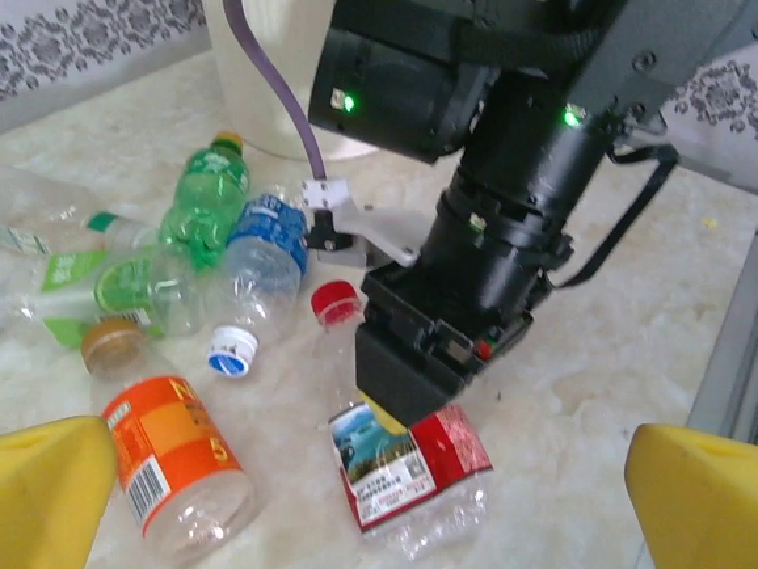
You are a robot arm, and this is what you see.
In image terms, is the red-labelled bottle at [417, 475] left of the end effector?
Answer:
no
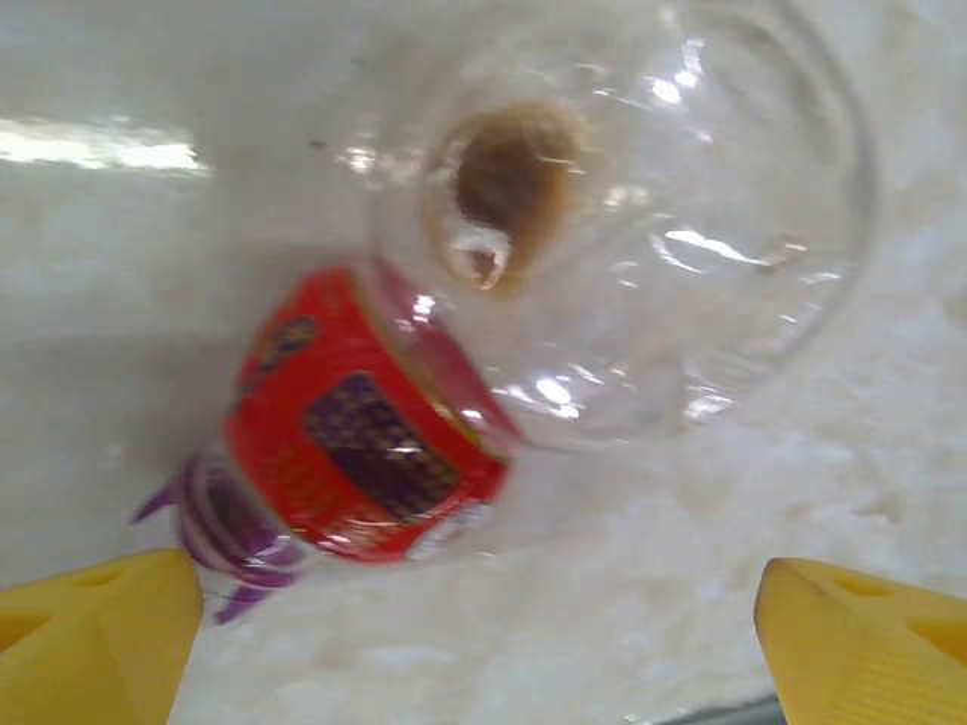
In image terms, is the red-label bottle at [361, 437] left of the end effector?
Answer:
yes
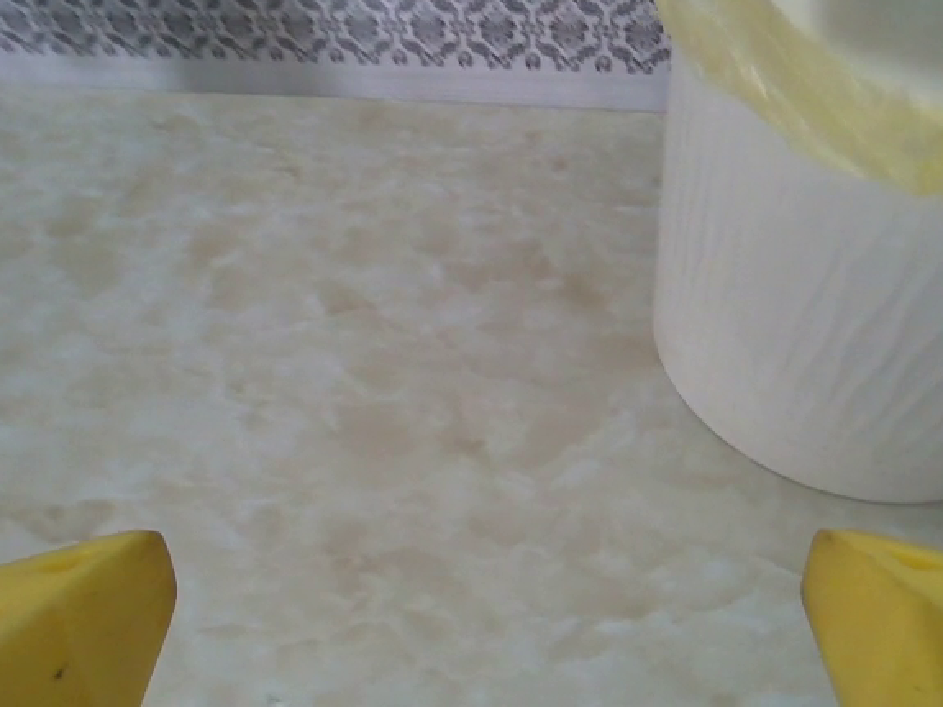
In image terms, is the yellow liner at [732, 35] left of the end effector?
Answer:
no
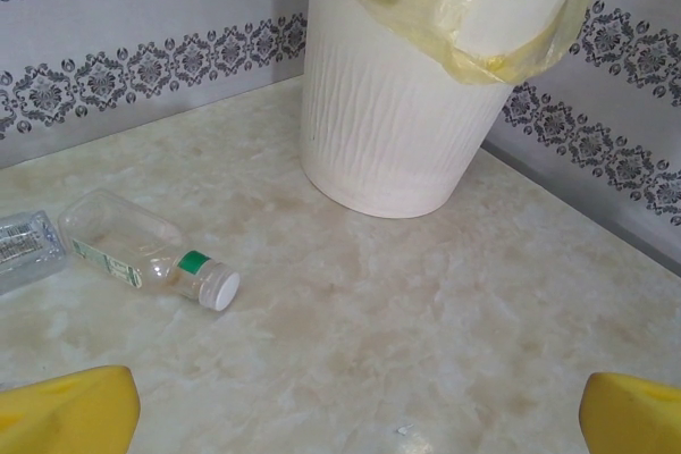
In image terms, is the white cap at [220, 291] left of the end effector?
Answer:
yes
